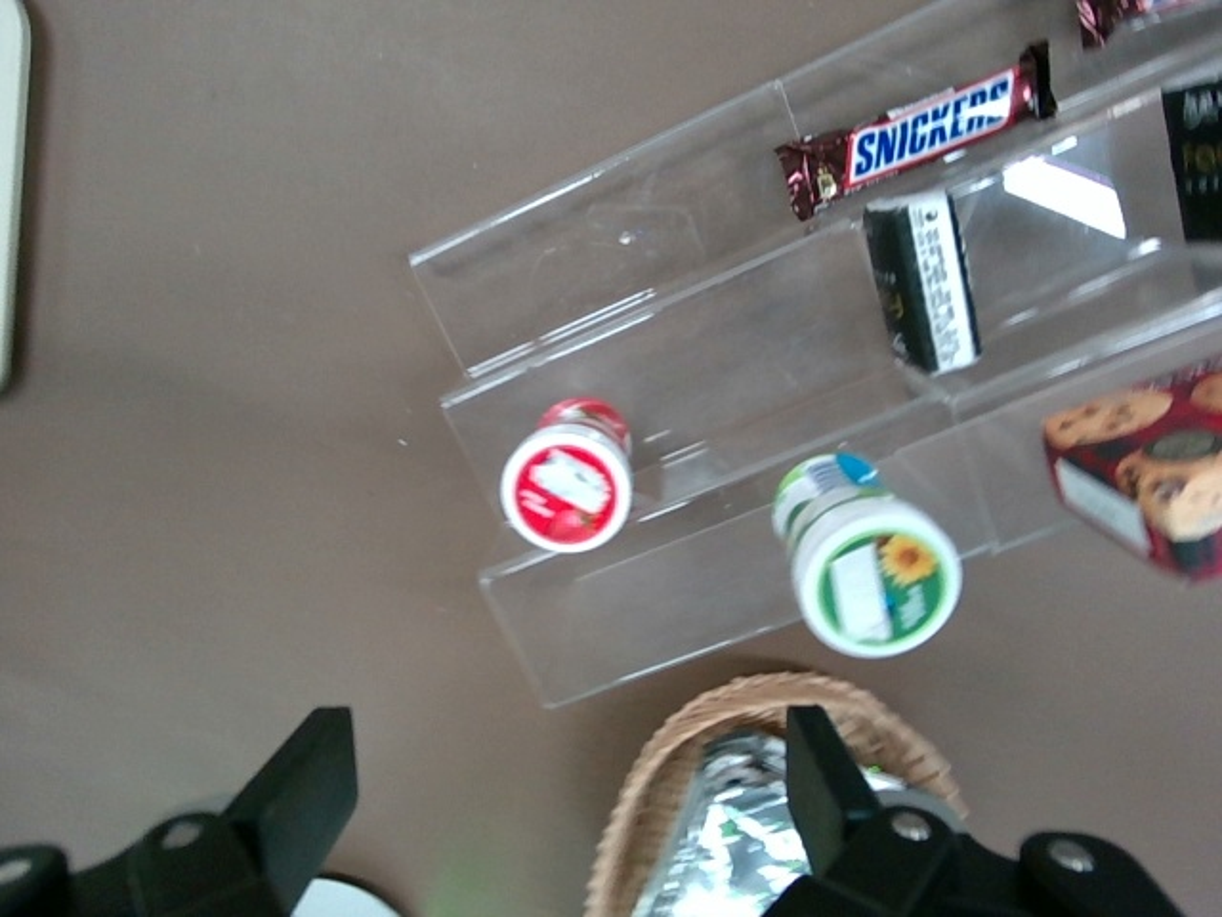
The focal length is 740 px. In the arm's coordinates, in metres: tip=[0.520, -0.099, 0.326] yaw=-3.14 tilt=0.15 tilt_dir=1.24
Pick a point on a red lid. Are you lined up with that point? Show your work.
Red lid: pixel (566, 486)
Spot straight below the gripper: (616, 483)
Offset right in the picture ≈ -0.021 m
Offset up in the picture ≈ 0.000 m
Picture right, in the arm's axes = (cos(yaw), sin(yaw)) = (cos(-3.14), sin(-3.14)) = (-1.000, -0.002)
Picture up, in the arm's axes = (-sin(yaw), cos(yaw)) = (0.002, -1.000)
Move = offset right * picture right + offset up * picture up = -0.021 * (-1.000, -0.002) + 0.000 * (0.002, -1.000) = (0.021, 0.000) m
Goal = tip + move = (0.520, -0.099) + (0.021, 0.000) = (0.541, -0.099) m
Length of the move = sqrt(0.021^2 + 0.000^2) = 0.021 m
Lined up (within 0.02 m)? 0.021 >= 0.02, so no
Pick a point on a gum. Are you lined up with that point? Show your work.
Gum: pixel (875, 566)
Spot straight below the gripper: (616, 483)
Offset right in the picture ≈ 0.092 m
Offset up in the picture ≈ -0.010 m
Picture right, in the arm's axes = (cos(yaw), sin(yaw)) = (cos(-3.14), sin(-3.14)) = (-1.000, -0.002)
Picture up, in the arm's axes = (-sin(yaw), cos(yaw)) = (0.002, -1.000)
Move = offset right * picture right + offset up * picture up = 0.092 * (-1.000, -0.002) + (-0.010) * (0.002, -1.000) = (-0.092, 0.010) m
Goal = tip + move = (0.520, -0.099) + (-0.092, 0.010) = (0.428, -0.089) m
Length of the move = sqrt((-0.092)^2 + 0.010^2) = 0.093 m
Lined up (within 0.02 m)? 0.093 >= 0.02, so no
